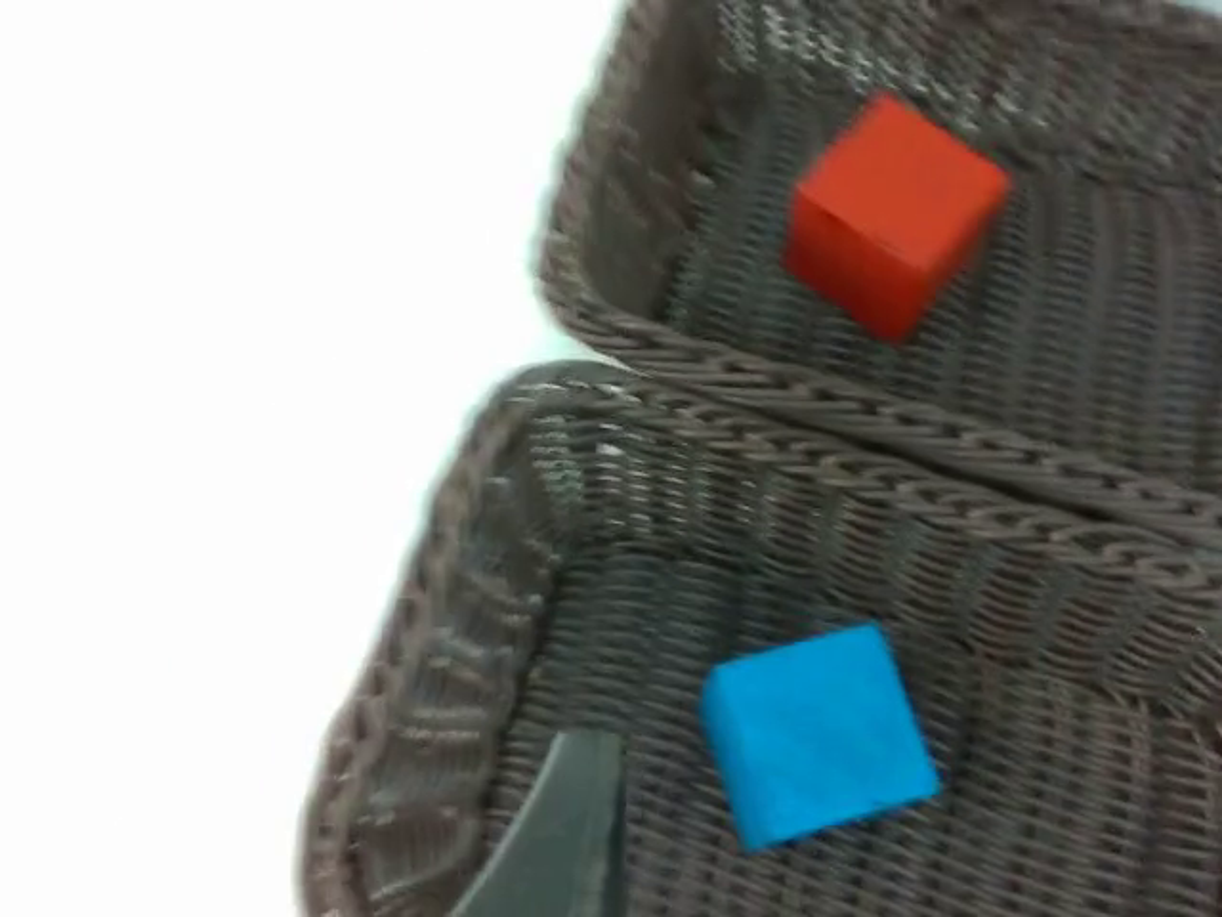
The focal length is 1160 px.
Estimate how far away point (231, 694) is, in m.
0.40
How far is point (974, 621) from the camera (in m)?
0.38
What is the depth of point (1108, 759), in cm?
37.9
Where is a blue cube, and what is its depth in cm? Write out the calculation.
Position in the image: (812, 730)
Endpoints: (788, 645), (842, 823)
Size in pixels = sqrt((842 - 788)^2 + (823 - 645)^2) = 186 px
Physical size ≈ 5.0 cm
Depth = focal length * physical size / size in pixels = 1160 * 5.0 / 186 = 31.2 cm
